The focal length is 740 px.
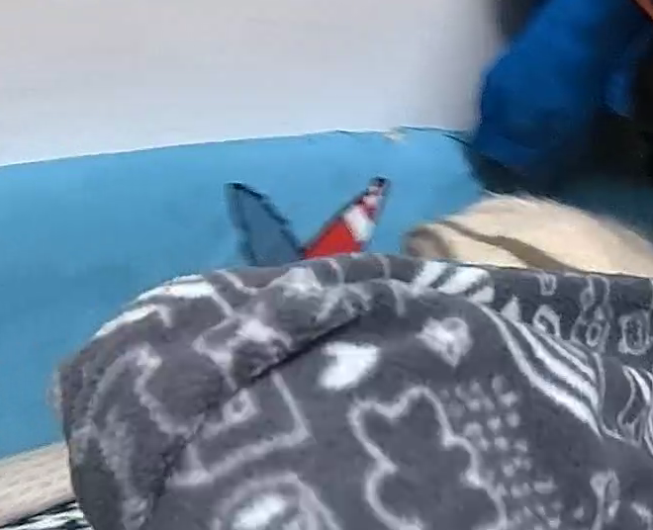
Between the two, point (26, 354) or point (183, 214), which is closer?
point (26, 354)

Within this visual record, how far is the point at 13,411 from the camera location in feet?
1.307

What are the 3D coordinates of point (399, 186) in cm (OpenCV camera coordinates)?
(5.3, -5.9, 55.1)

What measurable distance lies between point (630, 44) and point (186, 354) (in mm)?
463

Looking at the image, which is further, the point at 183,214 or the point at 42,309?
the point at 183,214

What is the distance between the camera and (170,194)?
460 mm

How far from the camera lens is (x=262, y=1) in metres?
0.535

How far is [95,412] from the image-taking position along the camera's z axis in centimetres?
10.6

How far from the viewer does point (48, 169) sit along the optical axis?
0.431 m

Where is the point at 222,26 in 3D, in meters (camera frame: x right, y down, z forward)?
(-0.079, -0.178, 0.524)

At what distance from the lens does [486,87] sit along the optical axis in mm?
561

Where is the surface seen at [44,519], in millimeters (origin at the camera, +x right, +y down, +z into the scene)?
(-157, 130, 364)

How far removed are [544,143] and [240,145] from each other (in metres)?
0.225

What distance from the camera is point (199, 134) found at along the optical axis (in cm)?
54.1

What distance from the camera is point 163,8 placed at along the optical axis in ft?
1.627

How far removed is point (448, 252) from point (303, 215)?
10.7 cm

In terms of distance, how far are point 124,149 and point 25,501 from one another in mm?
252

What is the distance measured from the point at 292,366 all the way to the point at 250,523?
0.082ft

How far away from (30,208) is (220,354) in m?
0.349

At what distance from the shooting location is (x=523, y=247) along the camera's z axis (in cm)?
45.5
